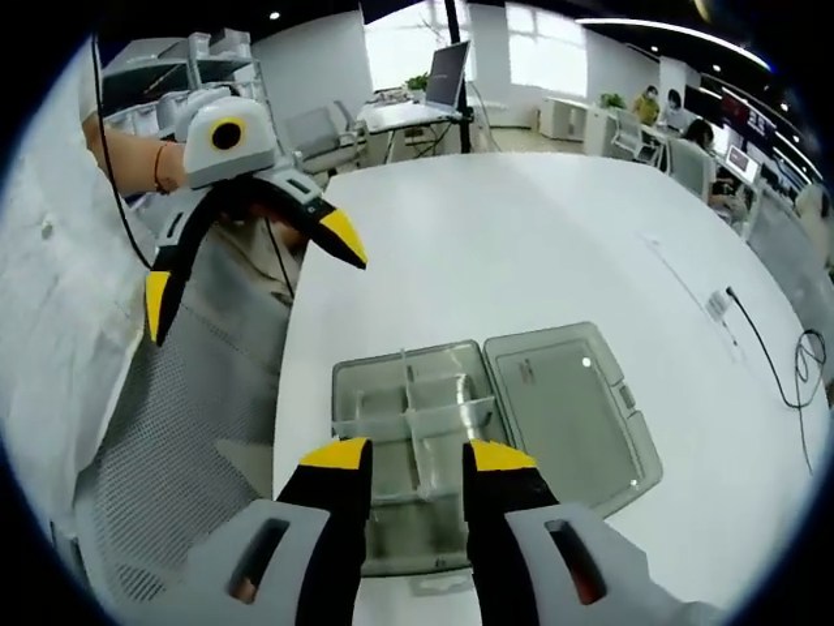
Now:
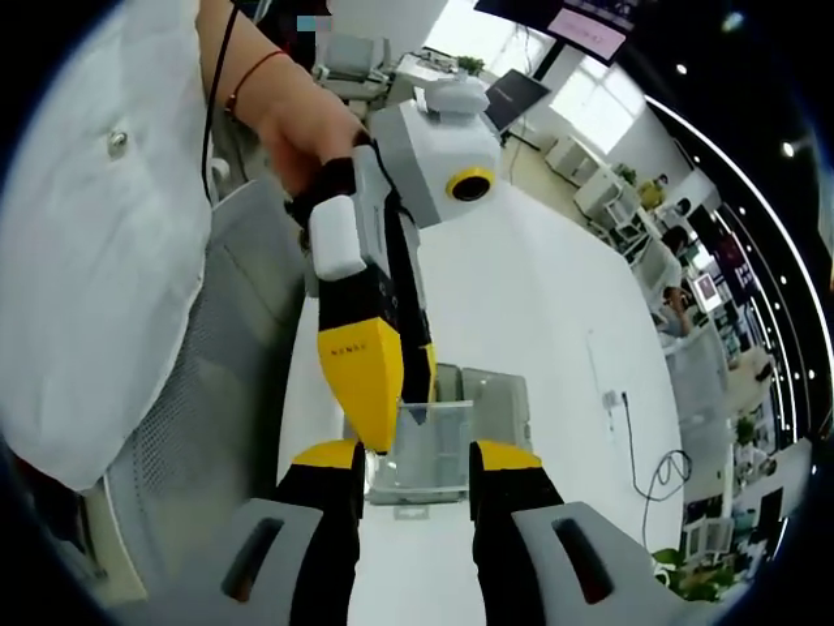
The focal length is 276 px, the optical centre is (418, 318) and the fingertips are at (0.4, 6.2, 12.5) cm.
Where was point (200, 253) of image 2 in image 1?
[133, 305]
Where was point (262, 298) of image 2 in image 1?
[250, 356]
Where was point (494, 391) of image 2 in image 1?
[557, 357]
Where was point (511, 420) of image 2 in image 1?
[595, 387]
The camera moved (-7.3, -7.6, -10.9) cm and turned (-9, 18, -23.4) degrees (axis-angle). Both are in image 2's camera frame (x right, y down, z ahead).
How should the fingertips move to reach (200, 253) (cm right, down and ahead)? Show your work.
Same point in image 1: (133, 305)
Lens distortion: too large to triangulate
Depth by eye ≈ 15.7 cm
Right of the camera ≈ -16.6 cm
Down from the camera ≈ -5.0 cm
Offset = (right, down, depth) - fingertips = (-16.6, -5.0, 15.7) - (0.4, 6.2, 12.5) = (-17.0, -11.2, 3.2) cm
Between the fingers? no
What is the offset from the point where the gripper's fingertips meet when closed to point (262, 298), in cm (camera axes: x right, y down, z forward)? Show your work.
Same point in image 1: (250, 356)
Lens distortion: too large to triangulate
Depth by eye ≈ 28.3 cm
Right of the camera ≈ -18.0 cm
Down from the camera ≈ -2.4 cm
Offset = (right, down, depth) - fingertips = (-18.0, -2.4, 28.3) - (0.4, 6.2, 12.5) = (-18.4, -8.6, 15.8) cm
Between the fingers? no
